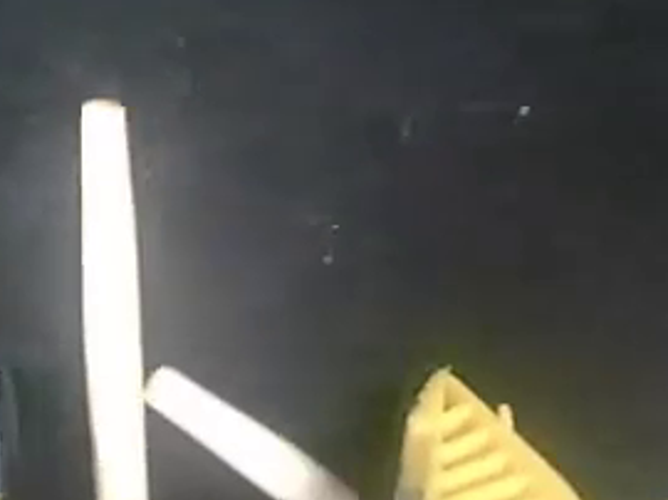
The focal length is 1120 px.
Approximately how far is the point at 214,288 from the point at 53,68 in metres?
0.028

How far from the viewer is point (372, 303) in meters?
0.117

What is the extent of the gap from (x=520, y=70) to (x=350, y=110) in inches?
0.63

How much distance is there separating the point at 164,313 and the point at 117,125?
21 millimetres

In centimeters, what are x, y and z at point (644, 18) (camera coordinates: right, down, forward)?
(2.8, -2.1, 11.0)

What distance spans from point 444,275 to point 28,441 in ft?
0.152

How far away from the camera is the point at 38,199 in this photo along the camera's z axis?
10.5 centimetres

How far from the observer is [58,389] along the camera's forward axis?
0.114 metres

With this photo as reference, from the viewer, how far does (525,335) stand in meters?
0.122

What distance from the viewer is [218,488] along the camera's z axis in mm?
123

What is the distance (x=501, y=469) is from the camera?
0.354 feet

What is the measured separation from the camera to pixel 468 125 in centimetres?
11.1

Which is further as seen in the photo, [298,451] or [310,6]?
[298,451]

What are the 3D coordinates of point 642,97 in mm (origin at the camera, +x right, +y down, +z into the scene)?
(29, -14, 113)

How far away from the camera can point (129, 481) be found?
0.121 meters

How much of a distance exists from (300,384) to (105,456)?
0.022 m

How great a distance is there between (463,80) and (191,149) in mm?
26

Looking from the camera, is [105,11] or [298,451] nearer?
[105,11]

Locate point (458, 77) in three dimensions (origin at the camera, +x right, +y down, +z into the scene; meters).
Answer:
(0.011, -0.016, 0.109)

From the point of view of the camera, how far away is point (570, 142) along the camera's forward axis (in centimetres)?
11.4
